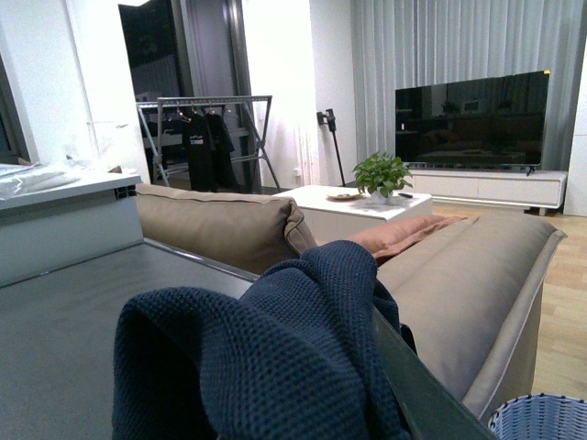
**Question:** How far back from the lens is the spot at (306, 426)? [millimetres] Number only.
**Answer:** 56

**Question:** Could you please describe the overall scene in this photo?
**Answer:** The photo shows a bright indoor space with a brown sofa, a leafy green plant on a white cabinet and a dark screen on a low white unit. Dark clothes hang on a metal rack near the windows. A bunched-up piece of dark blue fabric fills much of the foreground.

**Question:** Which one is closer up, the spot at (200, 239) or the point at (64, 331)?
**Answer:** point at (64, 331)

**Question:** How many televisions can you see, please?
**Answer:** Just one

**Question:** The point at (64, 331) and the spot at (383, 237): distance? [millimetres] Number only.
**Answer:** 970

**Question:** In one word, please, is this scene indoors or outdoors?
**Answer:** Indoors

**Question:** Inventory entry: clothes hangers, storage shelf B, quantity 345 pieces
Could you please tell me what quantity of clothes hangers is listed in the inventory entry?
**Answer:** 345 pieces

